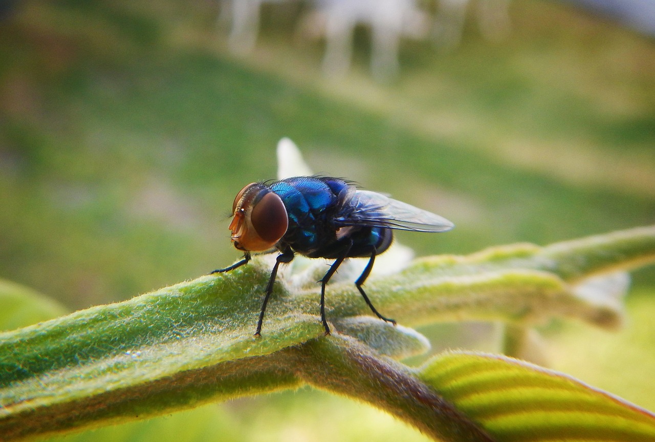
> If I drew a straight line from the spot at (517, 284) to the blue bottle fly near (322, 226), how long would it be?
0.4 inches
> At what distance from the camera does the blue bottle fly near (322, 226) appear?
1.3 inches
> How far is the spot at (343, 212) from where the picture was taken?
1.3 inches
> The spot at (343, 212) is how far from the spot at (7, 356)?
0.7 inches
> Estimate depth: the spot at (349, 361).
0.9 inches
> How far does the spot at (517, 284) lie from the point of view of this shot?
1.1 inches
